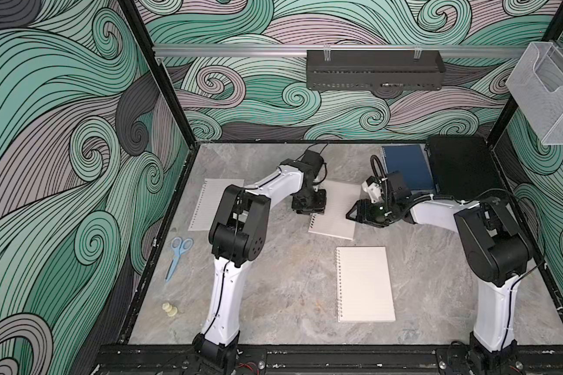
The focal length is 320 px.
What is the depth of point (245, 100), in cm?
113.5
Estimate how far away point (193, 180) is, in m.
1.119
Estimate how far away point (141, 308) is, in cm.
84.0
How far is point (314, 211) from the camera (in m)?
0.936
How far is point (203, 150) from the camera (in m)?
1.210
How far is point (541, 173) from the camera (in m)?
1.002
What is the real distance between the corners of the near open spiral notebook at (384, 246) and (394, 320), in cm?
20.2
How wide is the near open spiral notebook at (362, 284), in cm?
15.0
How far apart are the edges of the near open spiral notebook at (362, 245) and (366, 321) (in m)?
0.206
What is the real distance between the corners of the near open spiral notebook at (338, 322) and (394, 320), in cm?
14.8
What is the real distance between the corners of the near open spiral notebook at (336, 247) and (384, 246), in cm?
14.3
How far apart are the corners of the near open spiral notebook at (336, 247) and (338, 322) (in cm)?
20.2
